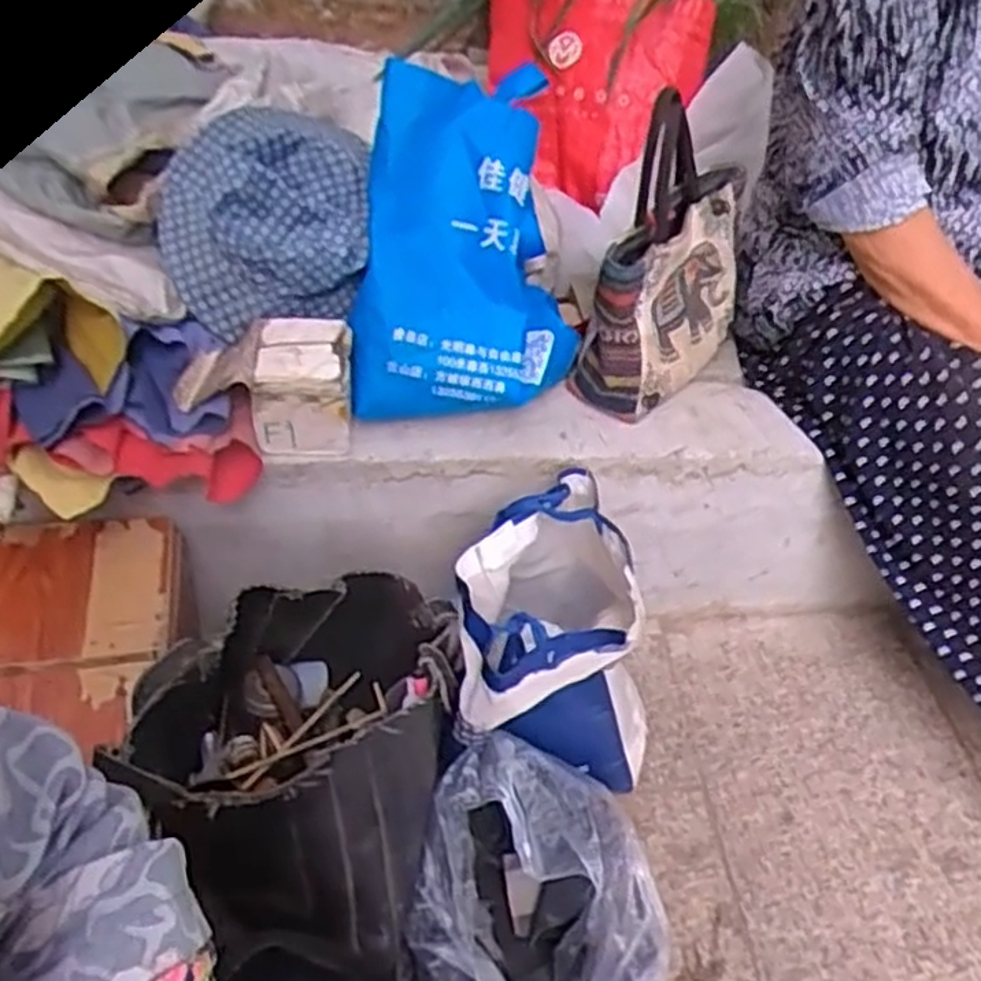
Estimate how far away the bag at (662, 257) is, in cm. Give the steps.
Edge pixels: (681, 100), (581, 401)
Physical size ≈ 35.8 cm
Apparent size = √((681 - 581)² + (401 - 100)²) = 317 px
Focal length ≈ 930 px
Distance from the camera = focal length × physical size / apparent size = 930 × 35.8 / 317 = 105.0 cm
